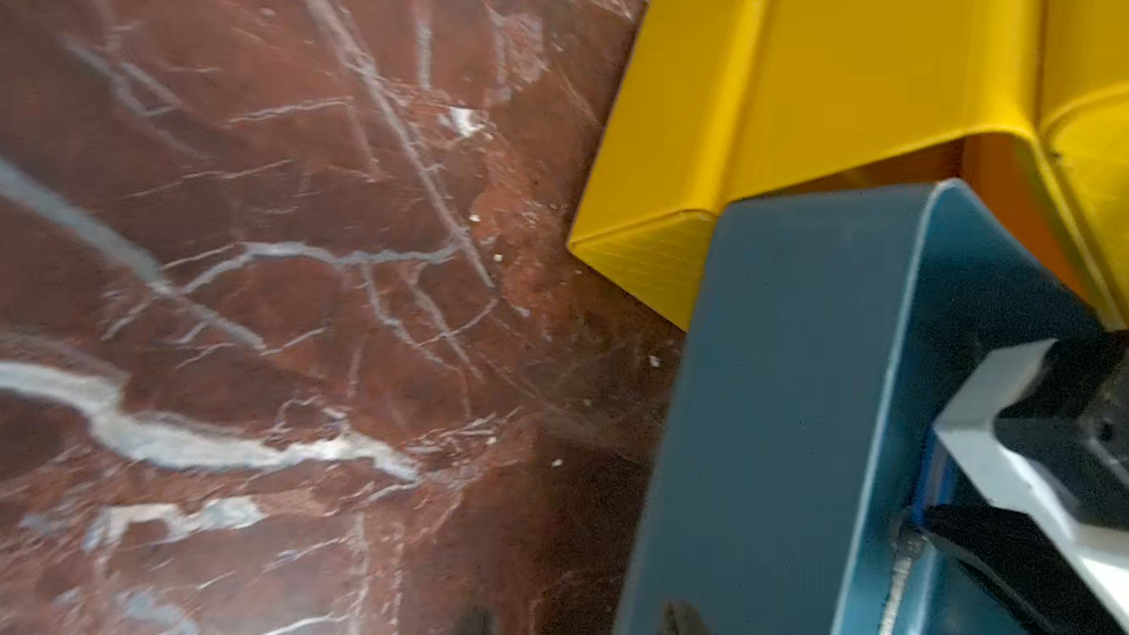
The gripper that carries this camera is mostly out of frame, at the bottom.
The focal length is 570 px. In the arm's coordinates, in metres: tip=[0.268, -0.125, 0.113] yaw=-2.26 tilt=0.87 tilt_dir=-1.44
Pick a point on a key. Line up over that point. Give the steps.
Key: at (912, 543)
Where the gripper would land: (368, 519)
Offset right in the picture ≈ 0.202 m
Offset up in the picture ≈ -0.024 m
Picture right, in the arm's axes = (cos(yaw), sin(yaw)) = (cos(-2.26), sin(-2.26)) = (-0.636, -0.772)
Picture up, in the arm's axes = (-sin(yaw), cos(yaw)) = (0.772, -0.636)
Move = offset right × picture right + offset up × picture up = 0.202 × (-0.636, -0.772) + (-0.024) × (0.772, -0.636) = (-0.147, -0.141) m
Target = tip + move = (0.268, -0.125) + (-0.147, -0.141) = (0.121, -0.266) m
Length of the move = √((-0.147)² + (-0.141)²) = 0.204 m
Already lined up (within 0.02 m)? 0.204 ≥ 0.02, so no
